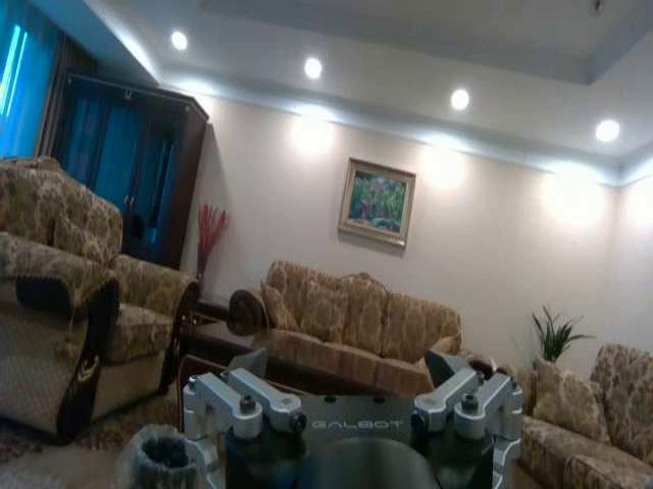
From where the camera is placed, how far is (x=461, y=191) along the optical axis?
371.8 cm

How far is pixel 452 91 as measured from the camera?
3282 mm

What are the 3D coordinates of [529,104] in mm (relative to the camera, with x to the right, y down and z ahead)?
(1924, -1046, 3156)

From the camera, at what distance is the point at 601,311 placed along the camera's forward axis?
343.1cm

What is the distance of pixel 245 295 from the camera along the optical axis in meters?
2.89

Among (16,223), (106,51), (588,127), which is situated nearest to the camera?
(16,223)

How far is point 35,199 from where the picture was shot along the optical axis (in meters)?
1.85

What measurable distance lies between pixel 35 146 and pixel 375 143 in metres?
3.85

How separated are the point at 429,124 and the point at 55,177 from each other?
3.41 metres

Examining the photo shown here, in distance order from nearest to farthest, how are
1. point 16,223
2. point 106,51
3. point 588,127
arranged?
point 16,223 → point 588,127 → point 106,51

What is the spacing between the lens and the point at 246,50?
3542mm

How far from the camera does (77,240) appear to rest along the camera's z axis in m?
2.04

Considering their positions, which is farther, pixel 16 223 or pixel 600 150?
pixel 600 150

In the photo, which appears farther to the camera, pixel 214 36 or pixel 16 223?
pixel 214 36

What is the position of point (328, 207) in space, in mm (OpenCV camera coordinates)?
(-11, -367, 3839)

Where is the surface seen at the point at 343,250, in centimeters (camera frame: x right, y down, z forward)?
(16.3, 0.6, 378.3)

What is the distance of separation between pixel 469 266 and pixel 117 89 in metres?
4.19

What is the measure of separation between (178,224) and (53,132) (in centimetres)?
157.8

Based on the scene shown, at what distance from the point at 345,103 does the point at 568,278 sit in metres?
2.84

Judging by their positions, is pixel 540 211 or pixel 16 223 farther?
pixel 540 211

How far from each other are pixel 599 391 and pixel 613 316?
153.4cm

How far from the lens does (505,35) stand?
105.58 inches

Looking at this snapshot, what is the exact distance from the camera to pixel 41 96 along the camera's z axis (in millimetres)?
3687
